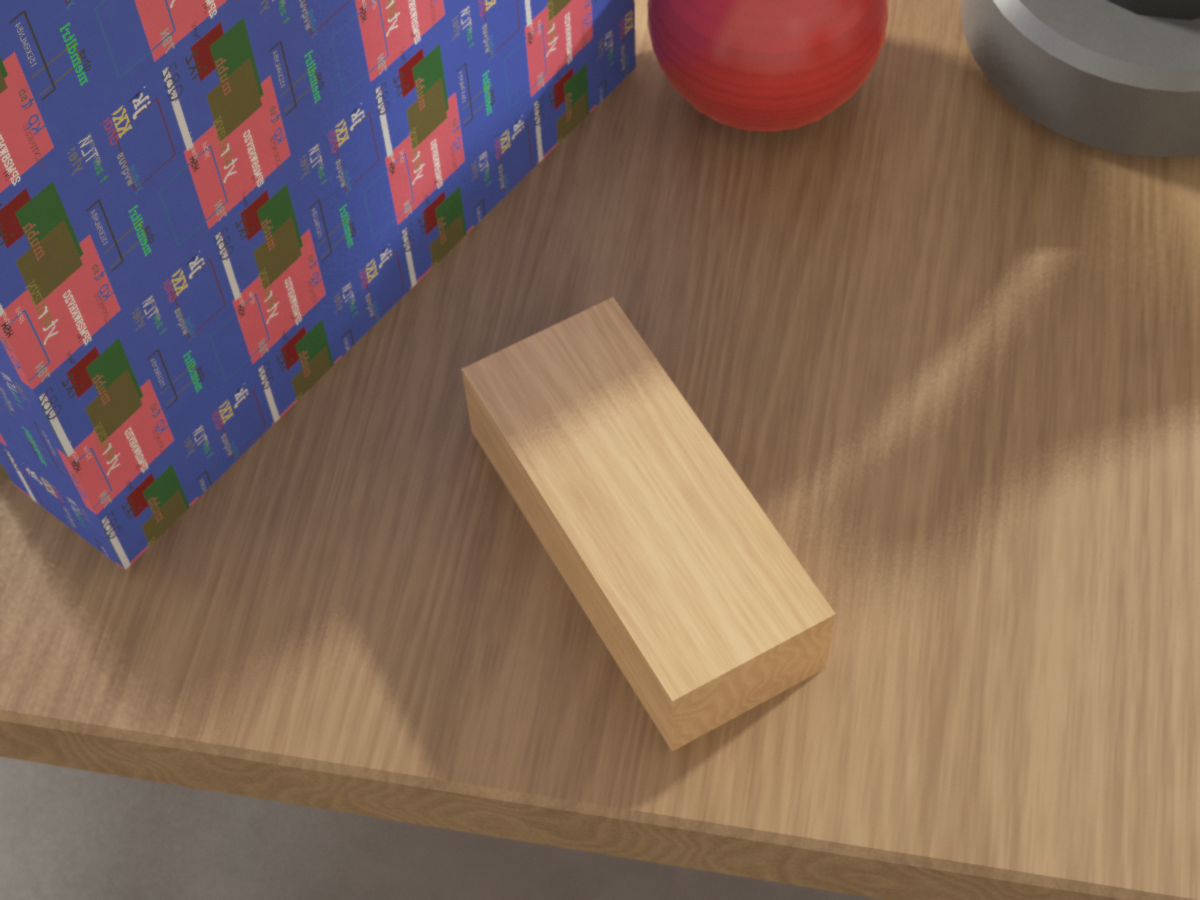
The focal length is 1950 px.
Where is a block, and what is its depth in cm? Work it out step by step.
Position in the image: (647, 523)
Opposite edges: (535, 334), (764, 700)
Size in the image = √((764 − 535)² + (700 − 334)²) = 432 px
Actual size ≈ 10.7 cm
Distance from the camera = focal length × actual size ÷ size in the image = 1950 × 10.7 ÷ 432 = 48.3 cm
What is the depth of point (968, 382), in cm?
51.2
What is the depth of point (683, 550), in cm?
45.5
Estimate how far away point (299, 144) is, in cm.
45.0
